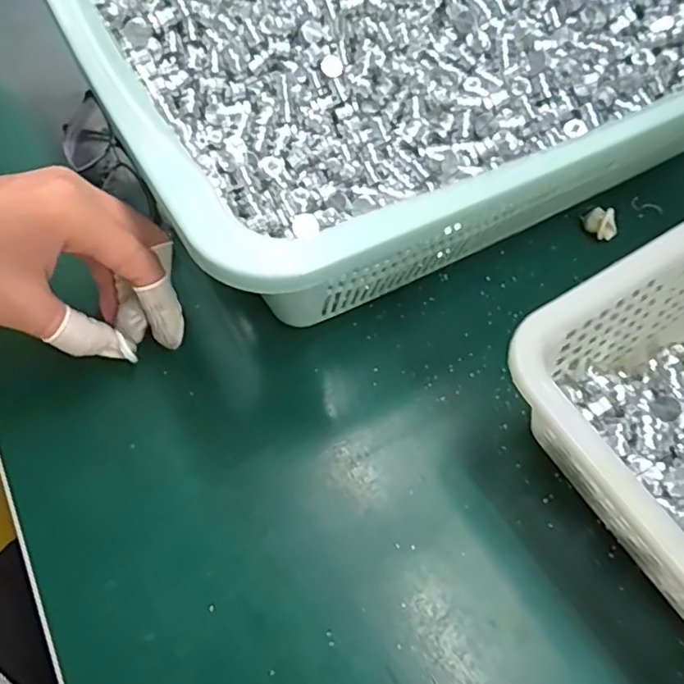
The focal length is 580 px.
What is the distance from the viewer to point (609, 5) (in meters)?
0.399

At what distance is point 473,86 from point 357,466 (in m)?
0.262

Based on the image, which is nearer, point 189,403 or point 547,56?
point 189,403

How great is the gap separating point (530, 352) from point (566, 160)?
0.287 feet

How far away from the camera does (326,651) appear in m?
0.267

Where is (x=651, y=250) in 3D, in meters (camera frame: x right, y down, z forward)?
(0.146, -0.043, 0.276)

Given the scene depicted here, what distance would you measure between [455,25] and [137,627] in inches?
16.15

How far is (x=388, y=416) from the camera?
0.323m

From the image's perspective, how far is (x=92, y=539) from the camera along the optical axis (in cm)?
28.5

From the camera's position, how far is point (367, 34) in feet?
1.311

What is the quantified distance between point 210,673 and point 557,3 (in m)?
0.458

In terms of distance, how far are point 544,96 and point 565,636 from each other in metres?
0.312

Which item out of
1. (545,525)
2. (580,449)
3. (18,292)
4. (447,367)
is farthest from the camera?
(447,367)

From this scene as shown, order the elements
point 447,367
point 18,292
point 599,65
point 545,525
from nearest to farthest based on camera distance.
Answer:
point 18,292 < point 545,525 < point 447,367 < point 599,65

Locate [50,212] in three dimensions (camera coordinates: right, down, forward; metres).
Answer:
(-0.124, -0.055, 0.249)

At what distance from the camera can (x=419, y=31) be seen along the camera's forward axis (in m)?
0.401

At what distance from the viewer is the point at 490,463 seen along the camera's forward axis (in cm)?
31.2

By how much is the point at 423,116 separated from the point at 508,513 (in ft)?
0.825

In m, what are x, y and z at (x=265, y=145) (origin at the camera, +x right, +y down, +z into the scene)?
(-0.048, -0.124, 0.368)

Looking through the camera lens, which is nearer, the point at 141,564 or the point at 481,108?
the point at 141,564

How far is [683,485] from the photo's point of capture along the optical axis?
26.6cm

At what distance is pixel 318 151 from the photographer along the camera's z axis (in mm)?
378

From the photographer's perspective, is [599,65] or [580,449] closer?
[580,449]
